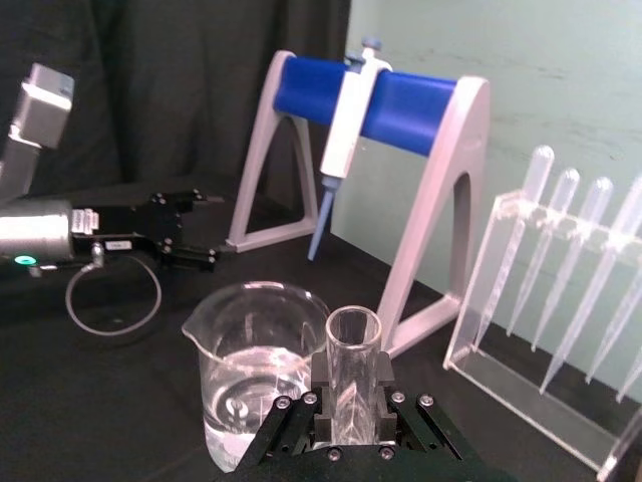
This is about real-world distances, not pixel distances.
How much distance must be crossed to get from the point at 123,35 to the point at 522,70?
0.684m

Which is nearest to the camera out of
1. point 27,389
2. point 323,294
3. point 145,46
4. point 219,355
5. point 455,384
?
point 219,355

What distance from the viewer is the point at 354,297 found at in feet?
1.679

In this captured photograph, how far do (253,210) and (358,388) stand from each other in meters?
0.609

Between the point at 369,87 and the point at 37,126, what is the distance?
11.01 inches

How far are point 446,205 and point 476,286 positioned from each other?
49.5 cm

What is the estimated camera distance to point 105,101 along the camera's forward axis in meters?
0.693

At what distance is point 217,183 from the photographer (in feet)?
2.730

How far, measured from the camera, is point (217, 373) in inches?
9.22

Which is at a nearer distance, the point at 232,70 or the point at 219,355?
the point at 219,355

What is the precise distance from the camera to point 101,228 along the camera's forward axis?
0.364 metres

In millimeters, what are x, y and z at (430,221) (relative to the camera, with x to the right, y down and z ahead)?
(100, -18, 355)

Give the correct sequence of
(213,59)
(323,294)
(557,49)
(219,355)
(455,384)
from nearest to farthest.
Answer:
(219,355), (455,384), (323,294), (557,49), (213,59)

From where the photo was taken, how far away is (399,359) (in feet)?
1.367

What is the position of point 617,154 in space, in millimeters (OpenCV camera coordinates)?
(448, -132, 590)

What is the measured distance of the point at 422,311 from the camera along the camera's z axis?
1.544 feet

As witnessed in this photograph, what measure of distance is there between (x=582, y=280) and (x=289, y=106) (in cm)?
56.3

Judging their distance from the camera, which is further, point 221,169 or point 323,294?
point 221,169

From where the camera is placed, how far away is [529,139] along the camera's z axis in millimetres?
675

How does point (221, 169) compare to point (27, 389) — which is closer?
point (27, 389)

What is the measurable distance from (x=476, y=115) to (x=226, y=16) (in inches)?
24.03

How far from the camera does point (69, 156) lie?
691 millimetres

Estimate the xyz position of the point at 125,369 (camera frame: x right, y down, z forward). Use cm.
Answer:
(-18.1, 11.8, 36.5)
